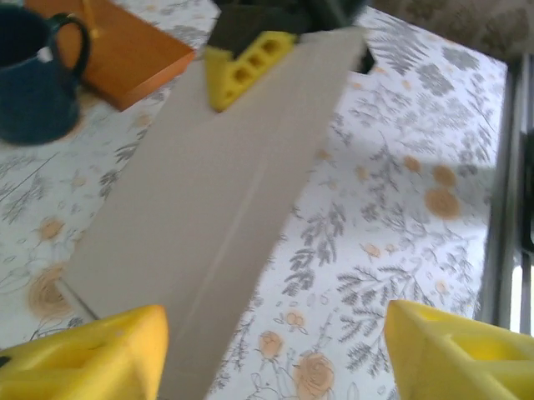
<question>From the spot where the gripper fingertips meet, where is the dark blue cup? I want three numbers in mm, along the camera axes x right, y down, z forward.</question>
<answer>-198, -113, 180</answer>
